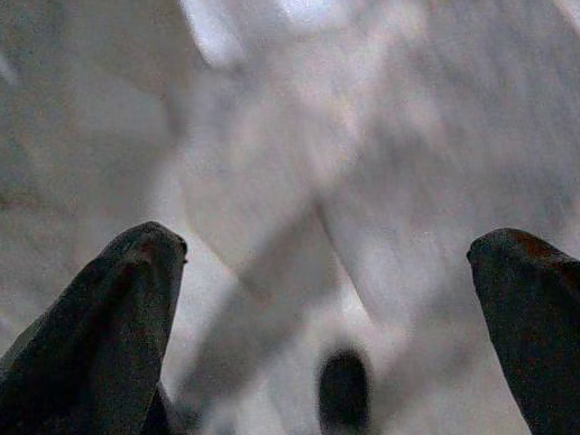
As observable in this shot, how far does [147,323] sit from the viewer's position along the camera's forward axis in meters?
0.081

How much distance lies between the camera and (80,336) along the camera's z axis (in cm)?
6.2

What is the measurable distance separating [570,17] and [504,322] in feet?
2.482

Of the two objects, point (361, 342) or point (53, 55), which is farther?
point (53, 55)

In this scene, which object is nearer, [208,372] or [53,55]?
[208,372]

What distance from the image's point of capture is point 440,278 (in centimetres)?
63.4

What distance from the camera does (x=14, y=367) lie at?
5.9cm

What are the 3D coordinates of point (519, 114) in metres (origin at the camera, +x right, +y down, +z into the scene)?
(0.336, -0.149, 0.655)

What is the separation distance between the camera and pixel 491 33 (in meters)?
0.671

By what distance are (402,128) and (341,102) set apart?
0.099m

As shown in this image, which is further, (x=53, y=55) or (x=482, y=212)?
(x=53, y=55)

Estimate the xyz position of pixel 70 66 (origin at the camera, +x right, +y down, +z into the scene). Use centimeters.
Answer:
(-40.5, -27.8, 83.6)

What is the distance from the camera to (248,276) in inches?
26.10

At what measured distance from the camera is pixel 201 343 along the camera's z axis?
65.5 cm

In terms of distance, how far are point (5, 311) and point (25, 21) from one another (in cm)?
54.9

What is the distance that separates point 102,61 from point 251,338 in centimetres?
55.9

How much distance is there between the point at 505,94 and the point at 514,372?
2.198 ft

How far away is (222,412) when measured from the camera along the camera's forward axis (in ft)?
2.098

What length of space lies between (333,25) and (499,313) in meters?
0.682

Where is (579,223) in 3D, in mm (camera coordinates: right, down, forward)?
(413, 9, 635)

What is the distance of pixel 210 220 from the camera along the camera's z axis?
683 millimetres
